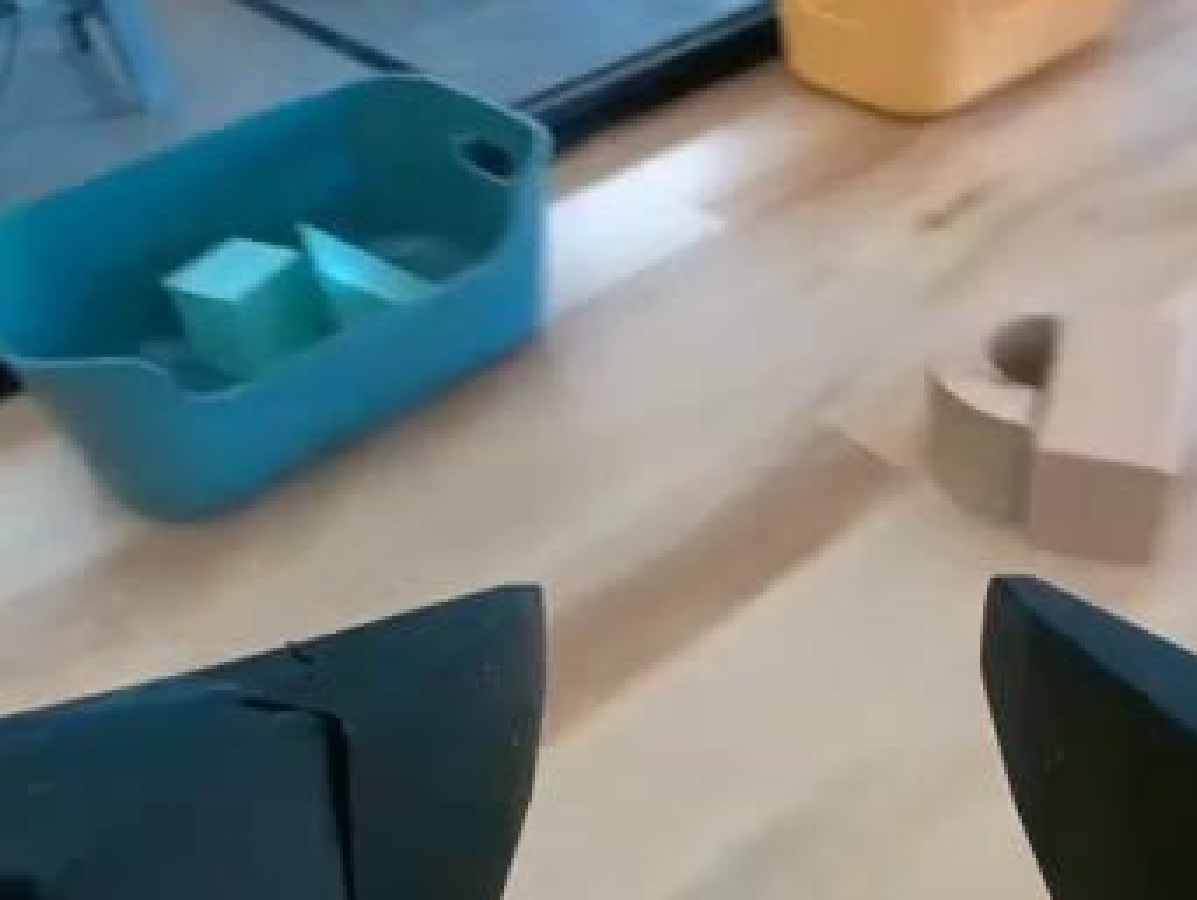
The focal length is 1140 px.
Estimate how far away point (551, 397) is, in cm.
33.3
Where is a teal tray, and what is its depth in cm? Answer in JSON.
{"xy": [390, 162], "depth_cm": 38.2}
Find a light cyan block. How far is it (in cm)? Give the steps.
Position in the image: (243, 288)
Edges: (186, 340), (310, 269)
Apparent size = √((310 − 186)² + (340 − 269)²) = 143 px
Physical size ≈ 4.2 cm
Distance from the camera = focal length × physical size ÷ apparent size = 1140 × 4.2 ÷ 143 = 33.5 cm
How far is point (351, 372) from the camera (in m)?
0.303
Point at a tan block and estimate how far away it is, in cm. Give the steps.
Position in the image: (1107, 457)
Edges: (1041, 427), (1176, 444)
Apparent size = √((1176 − 1041)² + (444 − 427)²) = 136 px
Physical size ≈ 2.9 cm
Distance from the camera = focal length × physical size ÷ apparent size = 1140 × 2.9 ÷ 136 = 24.3 cm
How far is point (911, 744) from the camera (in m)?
0.232
